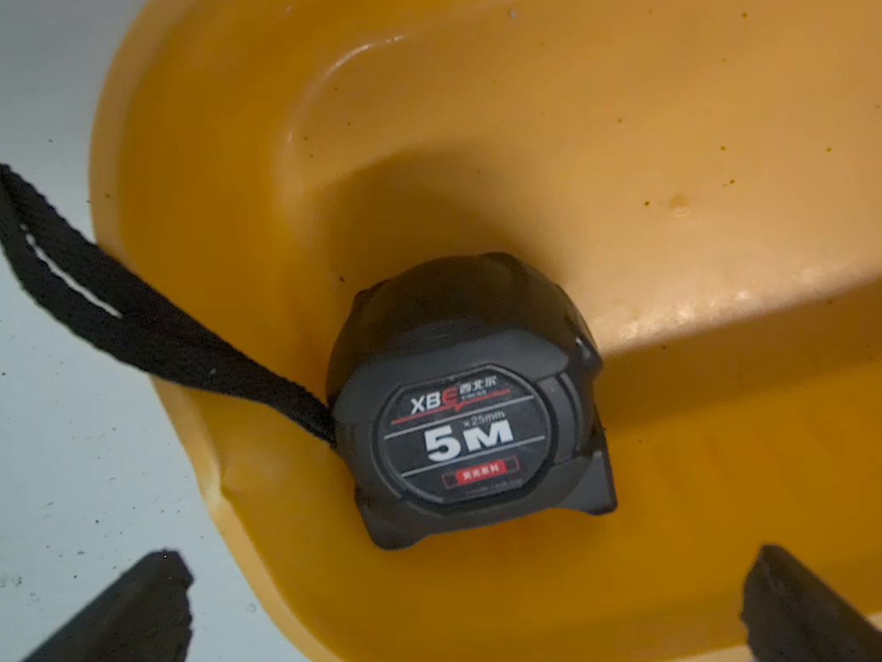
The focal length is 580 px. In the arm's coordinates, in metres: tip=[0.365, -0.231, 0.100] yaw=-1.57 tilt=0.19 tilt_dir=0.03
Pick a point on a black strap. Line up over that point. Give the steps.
Black strap: at (149, 334)
Going straight down, the gripper lands at: (469, 425)
Gap right in the image ≈ -0.060 m
Gap up in the image ≈ 0.032 m
Image right, in the arm's axes = (cos(yaw), sin(yaw)) = (cos(-1.57), sin(-1.57)) = (0.001, -1.000)
Image up, in the arm's axes = (-sin(yaw), cos(yaw)) = (1.000, 0.001)
Move = gap right × image right + gap up × image up = -0.060 × (0.001, -1.000) + 0.032 × (1.000, 0.001) = (0.032, 0.060) m
Target = tip + move = (0.365, -0.231) + (0.032, 0.060) = (0.397, -0.171) m
Distance to move = √(0.032² + 0.060²) = 0.068 m
Lined up already (within 0.02 m)? 0.068 ≥ 0.02, so no
